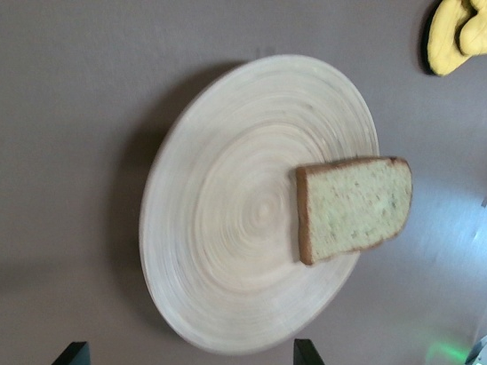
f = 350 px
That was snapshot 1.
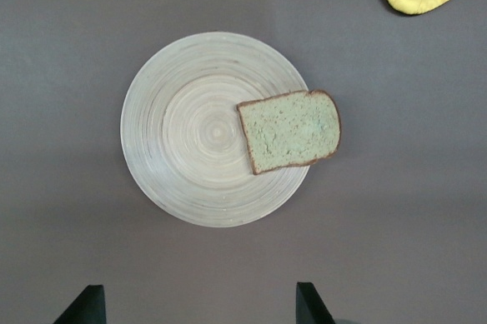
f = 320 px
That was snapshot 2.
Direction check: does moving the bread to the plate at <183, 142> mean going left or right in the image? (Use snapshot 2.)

left

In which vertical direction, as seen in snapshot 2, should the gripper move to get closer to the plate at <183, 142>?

up

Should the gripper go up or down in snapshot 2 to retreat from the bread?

down

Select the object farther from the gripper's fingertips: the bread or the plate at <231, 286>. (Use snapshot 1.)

bread

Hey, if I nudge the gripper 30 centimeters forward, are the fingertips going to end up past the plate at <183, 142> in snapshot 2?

No.

